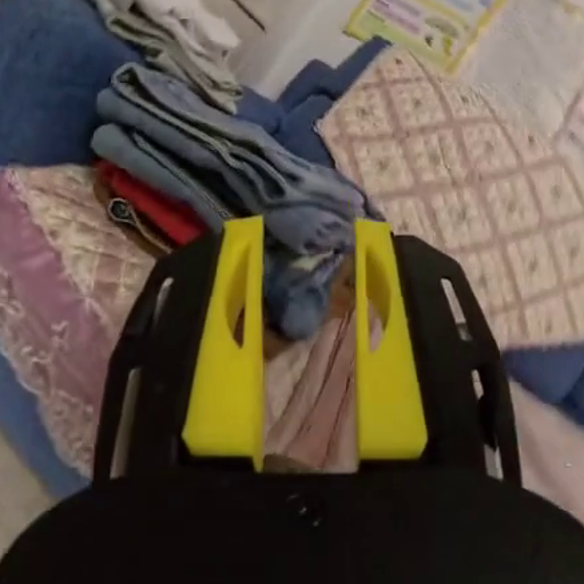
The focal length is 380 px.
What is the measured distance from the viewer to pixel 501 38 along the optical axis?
1314 millimetres

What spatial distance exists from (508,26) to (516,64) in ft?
0.691

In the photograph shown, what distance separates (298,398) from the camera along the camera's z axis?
496mm

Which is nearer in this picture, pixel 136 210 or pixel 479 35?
pixel 136 210

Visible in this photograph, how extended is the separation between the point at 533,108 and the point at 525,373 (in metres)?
1.173

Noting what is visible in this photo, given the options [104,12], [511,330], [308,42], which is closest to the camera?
[104,12]

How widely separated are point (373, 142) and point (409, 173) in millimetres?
152

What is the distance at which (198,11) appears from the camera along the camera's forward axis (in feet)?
1.992

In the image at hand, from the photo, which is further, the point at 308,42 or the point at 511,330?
the point at 308,42

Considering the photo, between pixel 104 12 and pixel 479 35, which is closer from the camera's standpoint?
pixel 104 12

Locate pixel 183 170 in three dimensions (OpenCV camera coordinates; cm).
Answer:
(-14.5, -15.6, 46.8)

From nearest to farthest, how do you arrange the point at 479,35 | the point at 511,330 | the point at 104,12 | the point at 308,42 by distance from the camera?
1. the point at 104,12
2. the point at 511,330
3. the point at 479,35
4. the point at 308,42

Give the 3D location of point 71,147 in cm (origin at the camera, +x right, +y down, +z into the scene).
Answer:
(-38.6, -23.2, 55.5)

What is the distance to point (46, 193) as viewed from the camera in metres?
0.501

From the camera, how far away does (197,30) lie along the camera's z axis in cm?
63.1

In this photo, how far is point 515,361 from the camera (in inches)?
40.85

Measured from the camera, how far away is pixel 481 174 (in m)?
1.057

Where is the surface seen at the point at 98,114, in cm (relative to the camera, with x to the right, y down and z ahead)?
(-33.5, -28.6, 54.3)

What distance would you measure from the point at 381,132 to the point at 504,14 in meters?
1.089

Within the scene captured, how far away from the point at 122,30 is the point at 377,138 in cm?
83.7

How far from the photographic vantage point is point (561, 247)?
101.8 centimetres

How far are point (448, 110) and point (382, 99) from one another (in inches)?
9.05

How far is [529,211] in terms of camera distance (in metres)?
1.030
